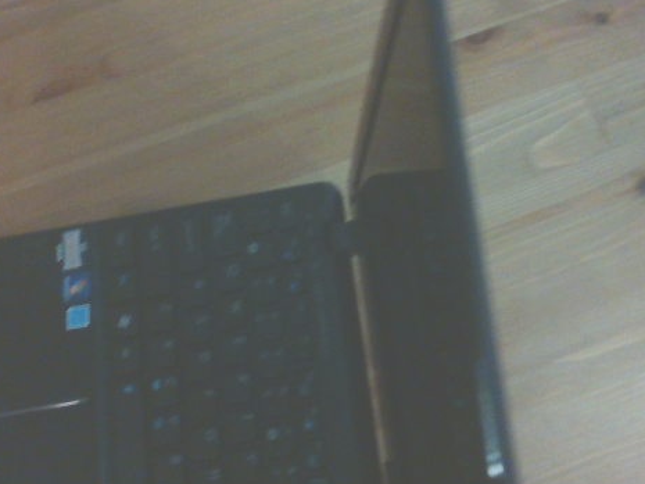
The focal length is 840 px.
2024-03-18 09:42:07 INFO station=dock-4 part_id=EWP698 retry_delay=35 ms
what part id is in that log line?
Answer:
it's EWP698
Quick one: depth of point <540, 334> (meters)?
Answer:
0.431 m
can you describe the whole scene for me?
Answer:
an open black laptop lies on a pale wooden surface with visible grain and knots, turned so its screen stands up on the right. its keyboard fills the lower middle, and a few small stickers sit on the palm rest at the left. the image is dim and a bit blurry.
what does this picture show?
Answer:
it's a slightly blurry, sideways view of an open dark laptop sitting on a light wooden surface.
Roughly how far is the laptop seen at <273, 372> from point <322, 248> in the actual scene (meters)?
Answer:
0.067 m
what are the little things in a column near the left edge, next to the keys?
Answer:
they're small stickers on the palm rest.
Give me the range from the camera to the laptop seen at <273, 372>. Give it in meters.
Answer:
0.404 m
